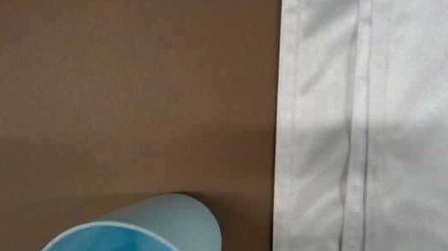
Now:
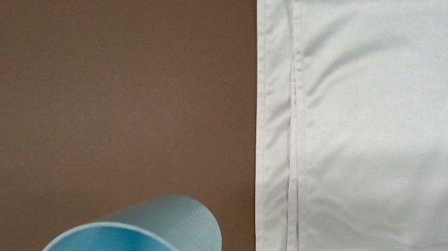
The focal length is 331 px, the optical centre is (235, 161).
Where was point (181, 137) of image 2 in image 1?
[115, 68]
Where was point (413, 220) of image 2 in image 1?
out of view
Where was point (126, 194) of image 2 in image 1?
[0, 189]
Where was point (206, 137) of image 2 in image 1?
[171, 68]
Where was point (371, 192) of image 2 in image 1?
out of view
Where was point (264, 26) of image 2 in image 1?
out of view
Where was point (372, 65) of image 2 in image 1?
out of view
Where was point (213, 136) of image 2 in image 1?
[185, 67]
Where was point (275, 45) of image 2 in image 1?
out of view
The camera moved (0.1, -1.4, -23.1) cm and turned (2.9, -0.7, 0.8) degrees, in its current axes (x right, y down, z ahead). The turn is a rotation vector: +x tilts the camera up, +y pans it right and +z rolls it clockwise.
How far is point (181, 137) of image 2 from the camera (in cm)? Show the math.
Match in image 1: (115, 68)
Lens distortion: small
Without the rotation = (115, 68) rotated by (-2.9, 0.7, -0.8) degrees = (120, 88)
Shift in x = 120 - 181 = -61 px
Pixels from centre = 120 - 235 = -115 px
Depth = (focal length * move right - pixels from centre * move ahead) / shift = (331 * 0.1 - (-115) * (-23.1)) / (-61) = (33.1 - 2656.5) / (-61) = -2623.4 / (-61) = 43.0 cm
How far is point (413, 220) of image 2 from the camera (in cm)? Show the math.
Match in image 1: out of view, so can't triangulate
Depth by eye ~ 43.3 cm
